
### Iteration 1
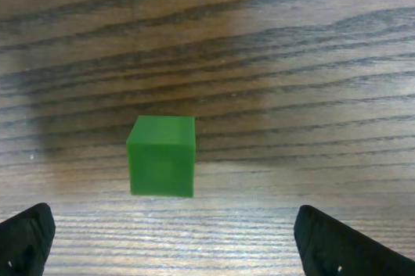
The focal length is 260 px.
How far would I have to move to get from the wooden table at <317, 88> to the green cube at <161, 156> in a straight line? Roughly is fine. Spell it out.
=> Seventy-two millimetres

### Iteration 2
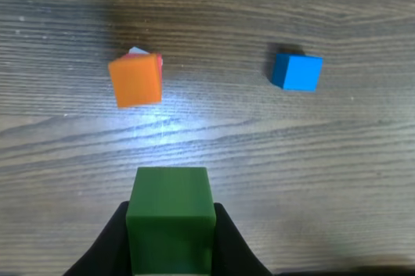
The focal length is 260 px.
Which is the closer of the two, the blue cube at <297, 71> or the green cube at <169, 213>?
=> The green cube
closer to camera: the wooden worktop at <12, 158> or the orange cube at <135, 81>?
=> The orange cube
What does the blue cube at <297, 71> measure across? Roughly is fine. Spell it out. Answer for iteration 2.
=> Thirty-six millimetres
